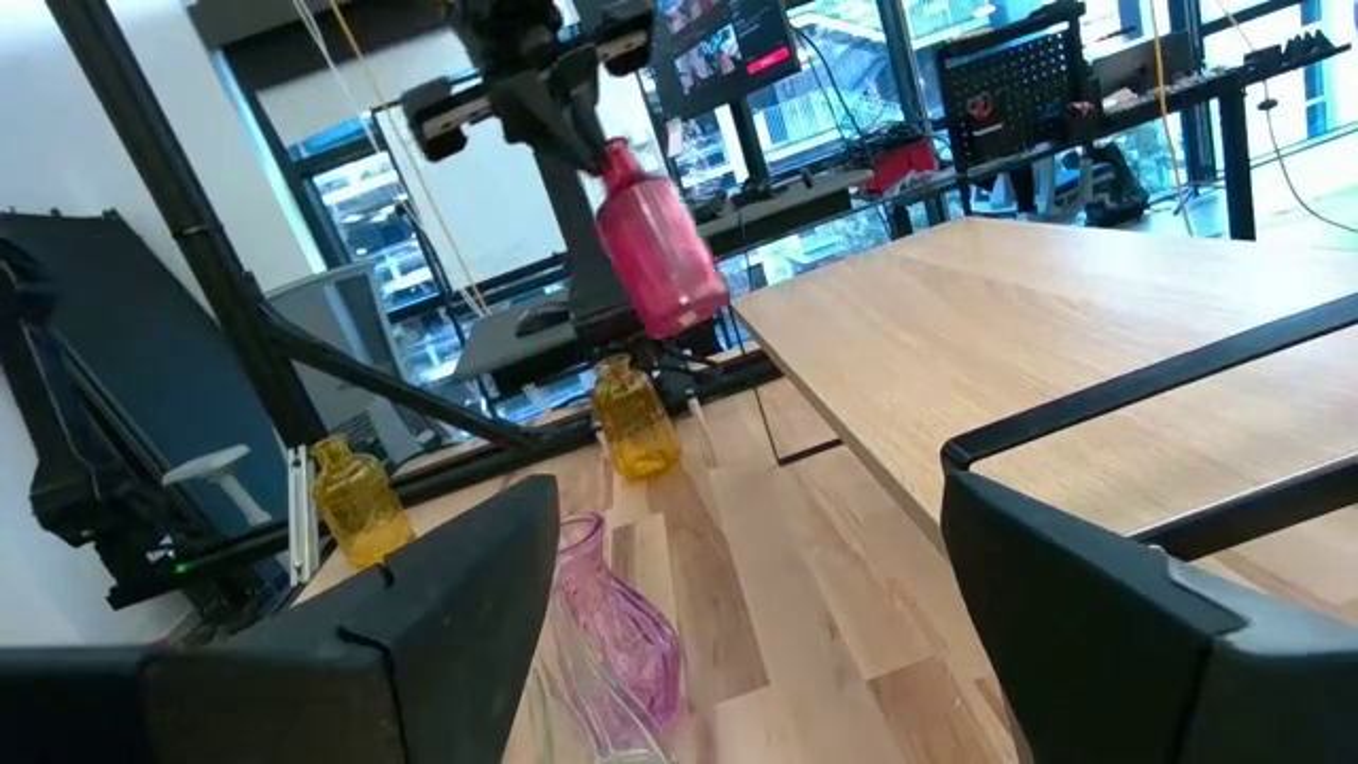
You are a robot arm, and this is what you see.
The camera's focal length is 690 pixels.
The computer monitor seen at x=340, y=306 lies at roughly 188 cm from the camera.
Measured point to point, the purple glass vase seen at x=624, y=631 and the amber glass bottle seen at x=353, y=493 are 33 cm apart.
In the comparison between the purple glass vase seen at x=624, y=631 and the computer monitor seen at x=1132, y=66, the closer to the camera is the purple glass vase.
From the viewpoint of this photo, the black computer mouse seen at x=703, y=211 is 124 cm away.
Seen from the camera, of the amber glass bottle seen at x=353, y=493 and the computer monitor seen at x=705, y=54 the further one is the computer monitor.
